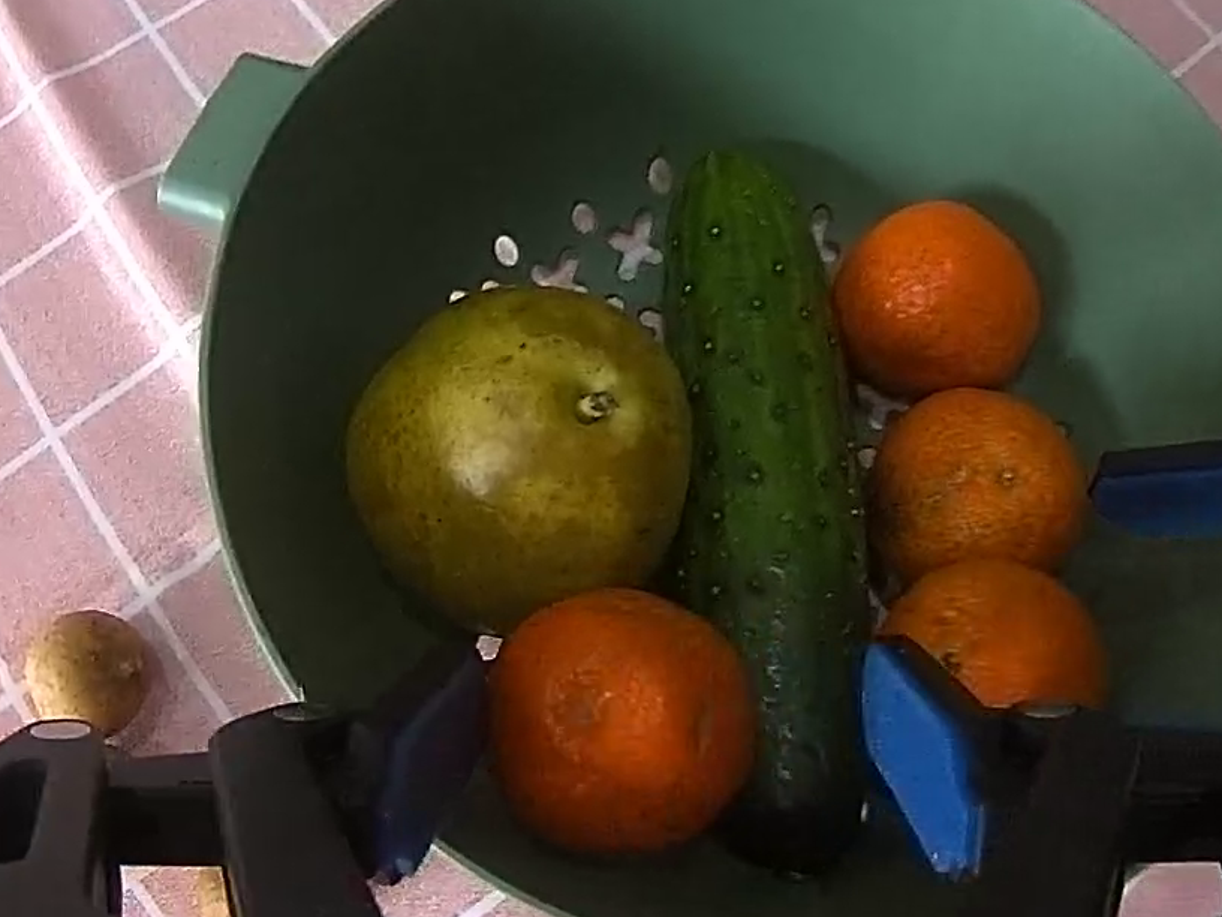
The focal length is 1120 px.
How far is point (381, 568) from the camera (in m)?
0.187
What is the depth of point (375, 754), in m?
0.110
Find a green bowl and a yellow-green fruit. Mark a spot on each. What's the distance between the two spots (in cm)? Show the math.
Green bowl: pixel (512, 123), depth: about 22.7 cm
Yellow-green fruit: pixel (520, 447), depth: about 17.1 cm
Offset in the image plane: about 6.5 cm
Depth offset = 22.7 - 17.1 = 5.6 cm
Total distance = sqrt(offset in the image plane^2 + depth offset^2) = sqrt(6.5^2 + 5.6^2) = 8.6 cm
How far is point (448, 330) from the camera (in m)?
0.185
